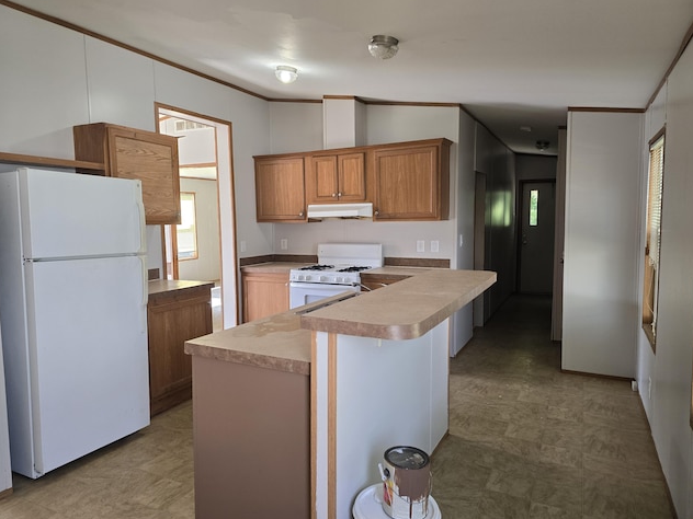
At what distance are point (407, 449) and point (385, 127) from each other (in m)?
3.65

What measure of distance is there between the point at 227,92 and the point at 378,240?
2092 mm

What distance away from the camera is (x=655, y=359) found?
293 centimetres

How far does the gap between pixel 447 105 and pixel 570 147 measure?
118 cm

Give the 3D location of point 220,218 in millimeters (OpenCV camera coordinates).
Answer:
(-1281, -420, 4867)

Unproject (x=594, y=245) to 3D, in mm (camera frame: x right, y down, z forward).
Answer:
(2151, -119, 4129)

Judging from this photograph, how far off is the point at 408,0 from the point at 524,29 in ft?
2.03

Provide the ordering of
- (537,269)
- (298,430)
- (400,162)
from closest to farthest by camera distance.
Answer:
(298,430)
(400,162)
(537,269)

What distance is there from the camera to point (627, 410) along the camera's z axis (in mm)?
3568

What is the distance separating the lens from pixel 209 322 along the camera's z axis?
12.9 feet

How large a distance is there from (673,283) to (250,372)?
2.07 m

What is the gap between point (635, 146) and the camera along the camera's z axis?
12.9ft

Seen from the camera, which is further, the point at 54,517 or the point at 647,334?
the point at 647,334

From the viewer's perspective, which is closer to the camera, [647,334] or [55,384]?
[55,384]

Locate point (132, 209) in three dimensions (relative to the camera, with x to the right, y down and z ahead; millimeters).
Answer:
(-1359, -316, 3023)

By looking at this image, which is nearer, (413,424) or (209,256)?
(413,424)

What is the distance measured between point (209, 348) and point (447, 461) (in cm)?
169

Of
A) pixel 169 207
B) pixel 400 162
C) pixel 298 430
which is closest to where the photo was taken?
pixel 298 430

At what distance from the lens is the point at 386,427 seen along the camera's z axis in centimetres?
214

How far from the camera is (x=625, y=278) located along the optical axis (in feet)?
13.3

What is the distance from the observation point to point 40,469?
257cm

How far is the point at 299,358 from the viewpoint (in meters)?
1.75

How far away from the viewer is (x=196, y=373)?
1.99 m
